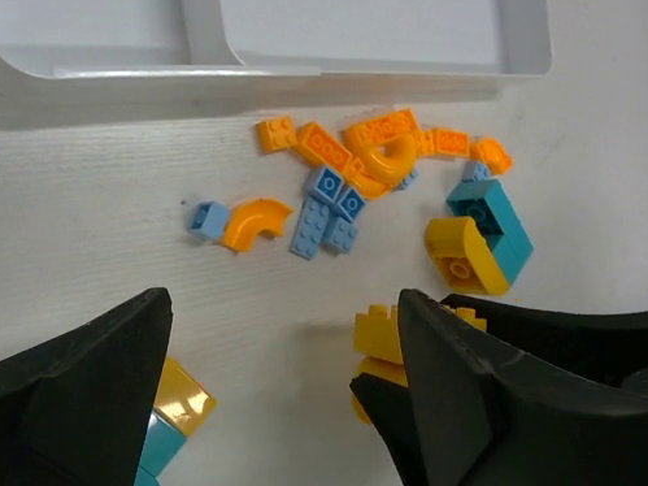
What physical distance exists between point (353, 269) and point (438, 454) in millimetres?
193

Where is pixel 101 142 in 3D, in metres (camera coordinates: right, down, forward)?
(-0.097, -0.044, 0.219)

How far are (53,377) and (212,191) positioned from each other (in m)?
0.17

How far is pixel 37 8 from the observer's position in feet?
0.66

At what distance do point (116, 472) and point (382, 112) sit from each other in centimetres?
26.0

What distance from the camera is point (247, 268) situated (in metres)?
0.26

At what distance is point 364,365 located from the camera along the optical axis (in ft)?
0.80

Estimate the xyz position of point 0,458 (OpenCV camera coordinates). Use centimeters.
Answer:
(-4.4, 2.9, 6.7)

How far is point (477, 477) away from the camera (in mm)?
88

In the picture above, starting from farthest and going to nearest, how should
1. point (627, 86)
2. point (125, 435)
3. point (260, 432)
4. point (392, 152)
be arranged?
point (627, 86) → point (392, 152) → point (260, 432) → point (125, 435)

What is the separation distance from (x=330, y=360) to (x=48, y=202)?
16.9 centimetres

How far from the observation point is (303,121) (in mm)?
282

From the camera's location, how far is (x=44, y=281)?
0.674 ft

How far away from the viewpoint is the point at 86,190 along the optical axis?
0.21 meters

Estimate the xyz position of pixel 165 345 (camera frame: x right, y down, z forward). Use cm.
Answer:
(-4.6, 2.9, 14.5)

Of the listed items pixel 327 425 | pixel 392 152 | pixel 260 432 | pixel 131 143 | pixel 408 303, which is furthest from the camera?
pixel 392 152

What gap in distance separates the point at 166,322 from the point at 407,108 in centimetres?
22.1

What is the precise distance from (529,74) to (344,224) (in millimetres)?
176

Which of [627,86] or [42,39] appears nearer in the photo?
[42,39]

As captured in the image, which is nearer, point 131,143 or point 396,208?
point 131,143

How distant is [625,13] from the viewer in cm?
51.7

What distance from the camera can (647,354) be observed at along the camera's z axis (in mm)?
222

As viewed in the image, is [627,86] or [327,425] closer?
[327,425]
